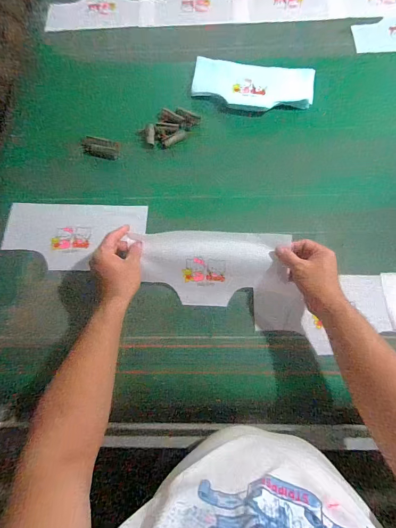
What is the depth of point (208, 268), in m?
0.572
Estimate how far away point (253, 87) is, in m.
0.739
